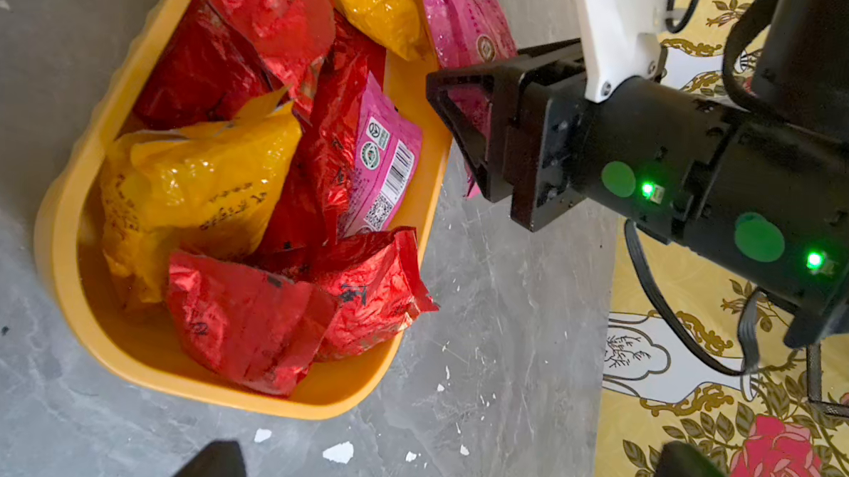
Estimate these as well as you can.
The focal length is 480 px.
Quick check: width of the red bag at (x=250, y=320)? I need it in cm. Roughly is fine. Tell me briefly.
Close to 5 centimeters.
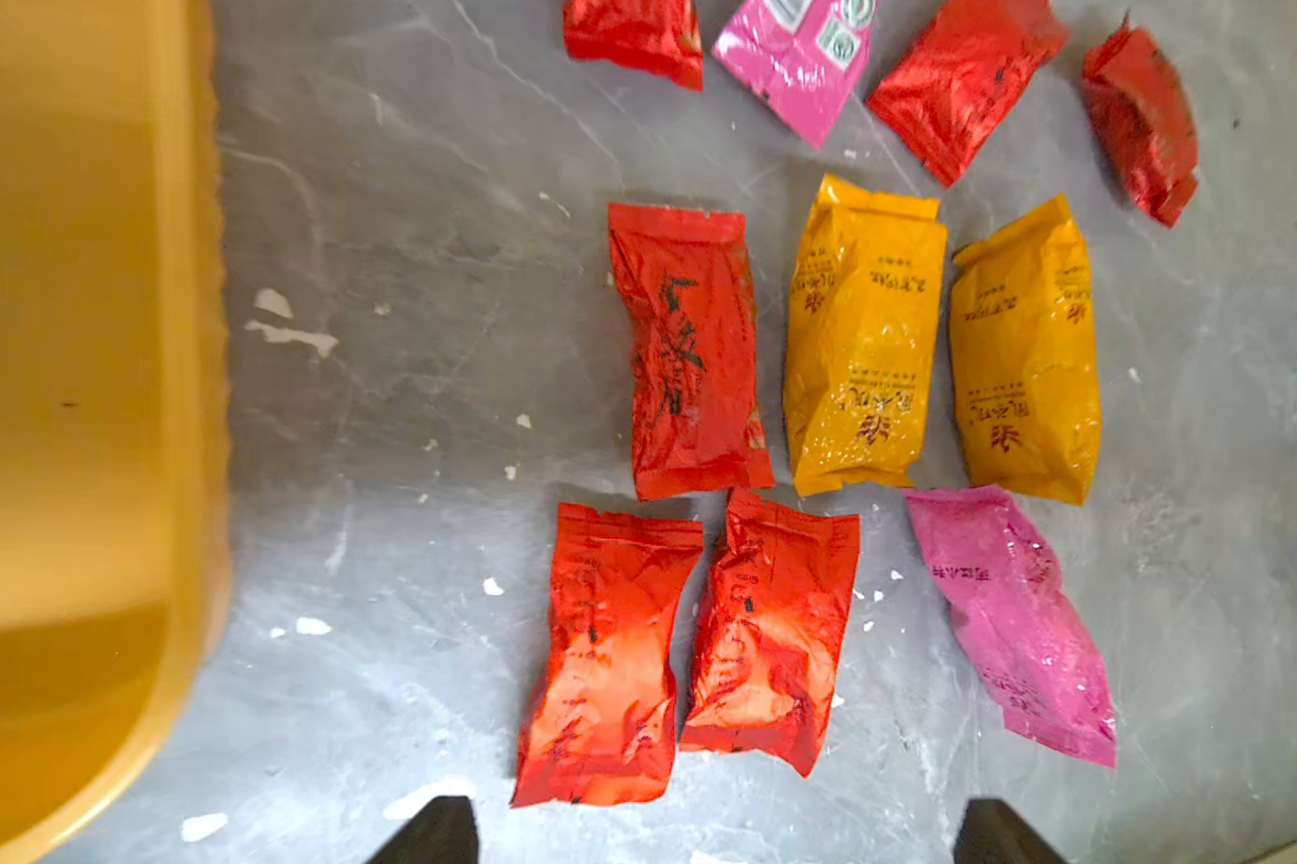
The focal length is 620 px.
Quick check: width of the red tea bag at (x=785, y=570)? I need it in cm. Roughly is fine. Tell me briefly.
Close to 5 centimeters.
